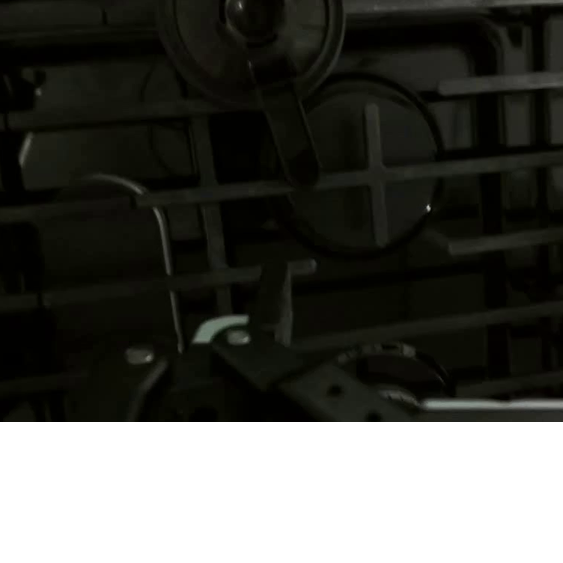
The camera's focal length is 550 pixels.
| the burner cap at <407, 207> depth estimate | 38.2 cm. |
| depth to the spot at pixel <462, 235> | 40.8 cm. |
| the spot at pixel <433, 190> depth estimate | 38.8 cm. |
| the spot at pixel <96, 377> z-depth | 10.5 cm. |
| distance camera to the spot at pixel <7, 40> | 36.5 cm. |
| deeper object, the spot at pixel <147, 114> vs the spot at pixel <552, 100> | The spot at pixel <552, 100>. |
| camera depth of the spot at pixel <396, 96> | 39.1 cm. |
